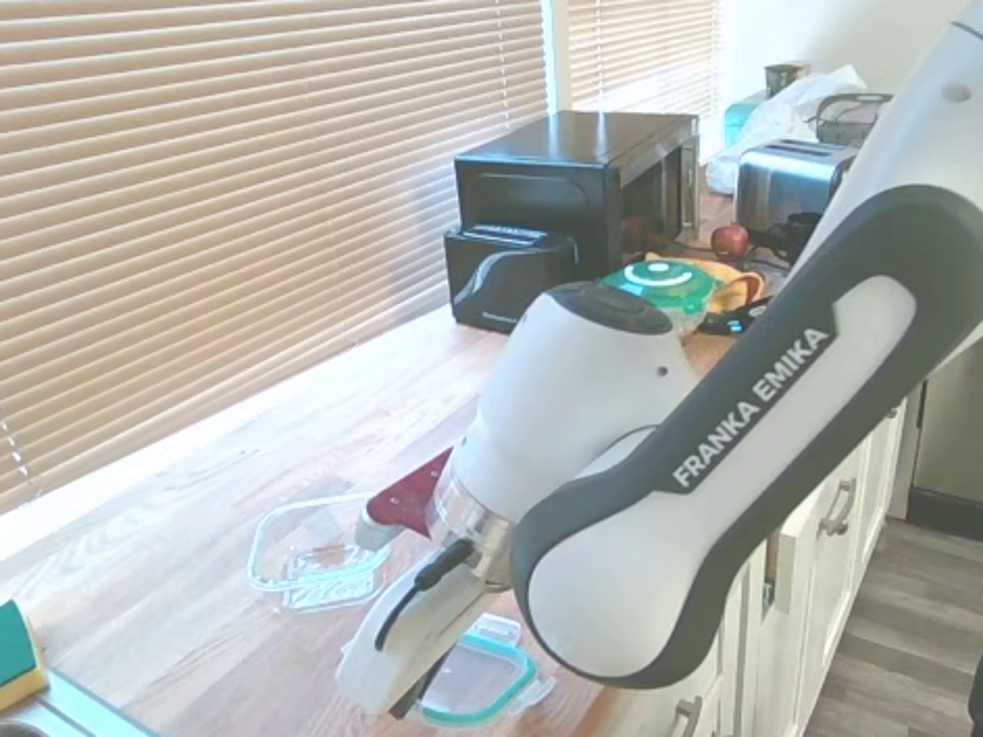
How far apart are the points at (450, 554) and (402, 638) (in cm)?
5.0
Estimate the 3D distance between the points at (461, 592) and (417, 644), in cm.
3.8
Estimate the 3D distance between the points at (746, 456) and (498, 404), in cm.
16.4
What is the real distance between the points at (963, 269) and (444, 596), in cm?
31.2
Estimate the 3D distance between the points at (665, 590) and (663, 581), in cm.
0.4
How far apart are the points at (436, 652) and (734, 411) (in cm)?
27.7
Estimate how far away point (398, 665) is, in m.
0.44
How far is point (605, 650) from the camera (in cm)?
34.8
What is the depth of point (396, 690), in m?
0.46
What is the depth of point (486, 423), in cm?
45.4
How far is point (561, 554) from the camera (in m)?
0.35
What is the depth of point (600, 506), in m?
0.35
